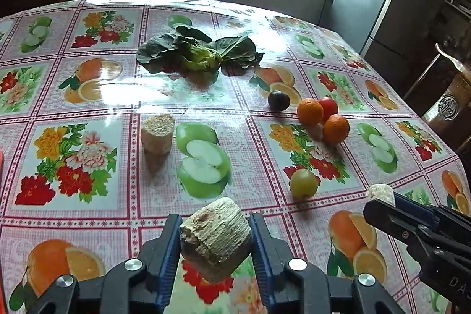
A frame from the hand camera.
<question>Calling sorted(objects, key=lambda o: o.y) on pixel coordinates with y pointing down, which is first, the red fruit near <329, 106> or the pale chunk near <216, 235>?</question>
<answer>The red fruit.</answer>
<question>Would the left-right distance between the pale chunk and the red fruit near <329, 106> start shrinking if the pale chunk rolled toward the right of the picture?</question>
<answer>Yes.</answer>
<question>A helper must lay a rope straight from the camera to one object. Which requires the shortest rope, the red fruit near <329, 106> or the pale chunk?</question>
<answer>The pale chunk.</answer>
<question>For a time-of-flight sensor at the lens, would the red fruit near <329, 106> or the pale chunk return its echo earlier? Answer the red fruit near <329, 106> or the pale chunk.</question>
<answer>The pale chunk.</answer>
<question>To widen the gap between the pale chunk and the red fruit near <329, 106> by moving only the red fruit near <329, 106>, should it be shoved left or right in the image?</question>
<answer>Right.</answer>
